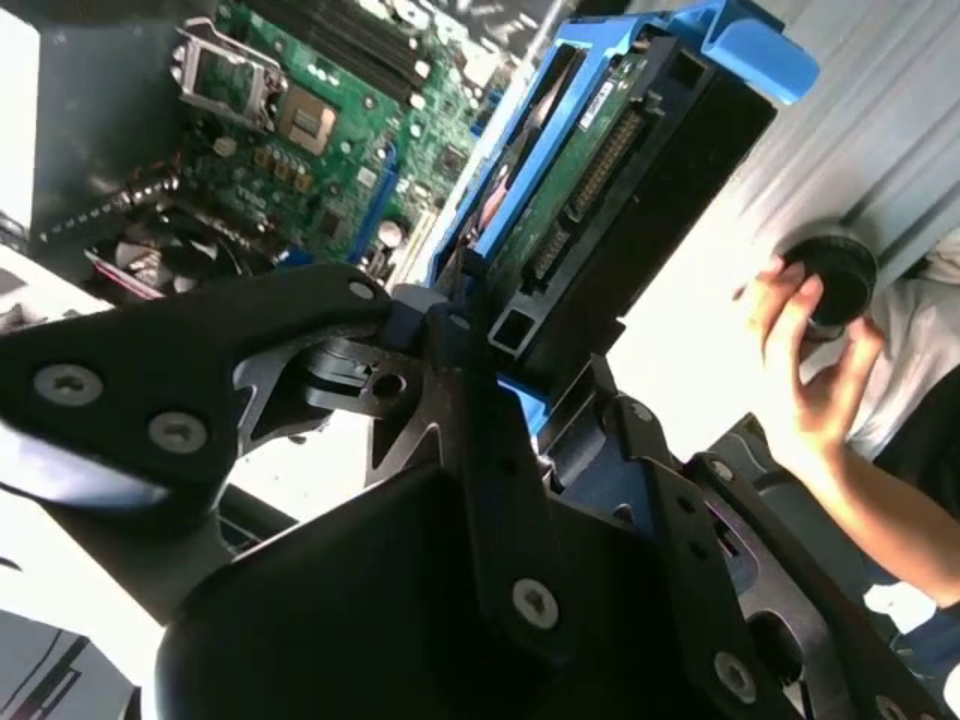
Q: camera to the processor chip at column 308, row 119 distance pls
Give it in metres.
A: 0.443 metres, roughly.
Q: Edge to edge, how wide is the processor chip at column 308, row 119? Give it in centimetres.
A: Around 4.0 centimetres across.
